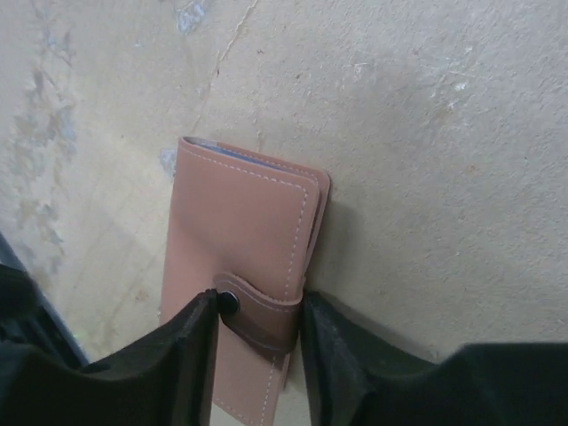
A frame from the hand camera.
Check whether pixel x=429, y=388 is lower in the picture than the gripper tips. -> yes
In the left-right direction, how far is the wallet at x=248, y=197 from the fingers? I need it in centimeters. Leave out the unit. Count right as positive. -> -0.3
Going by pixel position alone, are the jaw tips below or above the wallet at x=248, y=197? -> below
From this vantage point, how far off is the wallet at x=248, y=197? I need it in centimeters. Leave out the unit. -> 14.4
